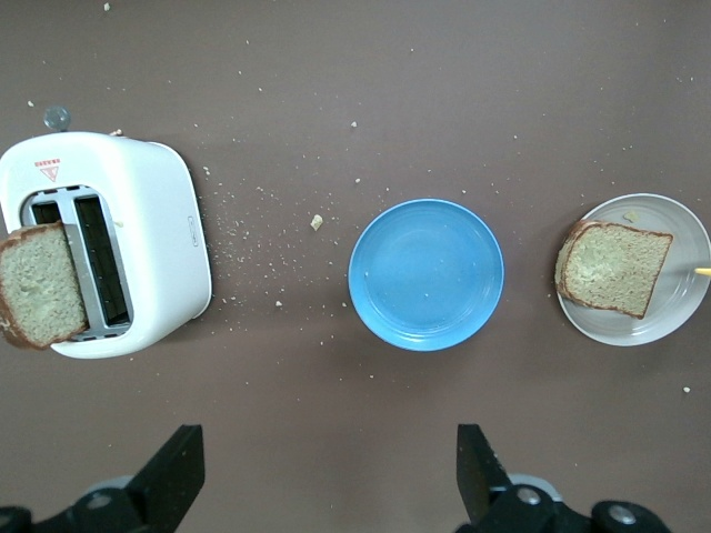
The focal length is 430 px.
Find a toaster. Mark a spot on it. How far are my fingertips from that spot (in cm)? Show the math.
Where the fingertips would meet: pixel (332, 434), depth ≈ 16.4 cm
Toaster: pixel (119, 191), depth ≈ 40.0 cm
Ahead = object depth − fingertip depth = 40.0 − 16.4 = 23.6 cm
Right of the fingertips ≈ -21.4 cm
Down from the fingertips ≈ -13.7 cm
Distance = √(ahead² + right² + down²) = √(23.6² + (-21.4)² + (-13.7)²) = 34.7 cm
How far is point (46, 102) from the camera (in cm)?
54.0
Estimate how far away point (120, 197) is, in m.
0.40
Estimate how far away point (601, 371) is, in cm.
58.9
